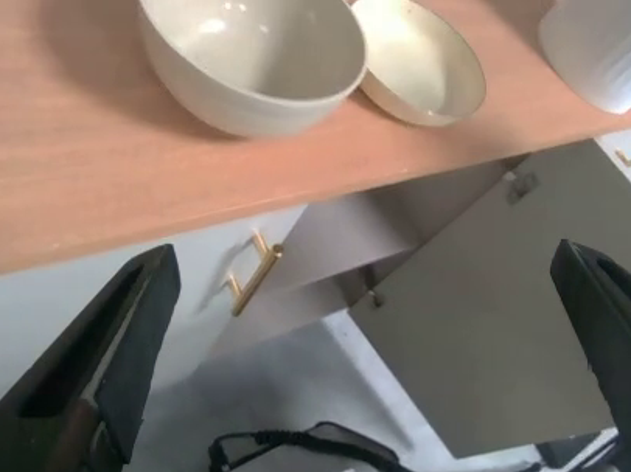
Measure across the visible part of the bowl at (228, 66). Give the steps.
Real size: about 13.8 cm
Edges: (153, 66), (364, 66)
Size in pixels = 364 - 153 = 211 px
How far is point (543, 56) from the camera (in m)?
0.597
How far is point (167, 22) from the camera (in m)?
0.345
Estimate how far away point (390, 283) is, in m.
1.015
